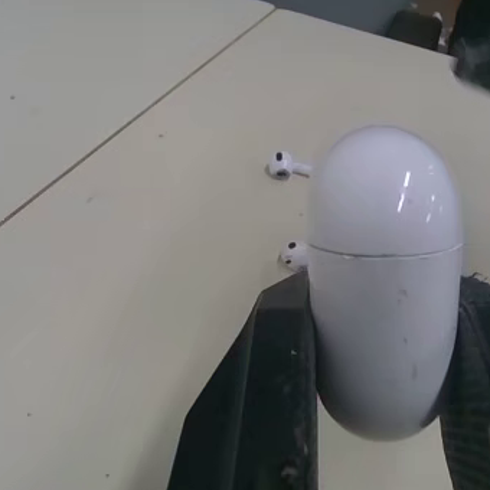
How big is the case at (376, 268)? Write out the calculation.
Actual size: about 4.2 cm
Edges: (362, 436), (389, 127)
Apparent size = sqrt((389 - 362)^2 + (436 - 127)^2) = 310 px
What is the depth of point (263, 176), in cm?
33.3
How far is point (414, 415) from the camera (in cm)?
7.4
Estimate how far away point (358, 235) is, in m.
0.07
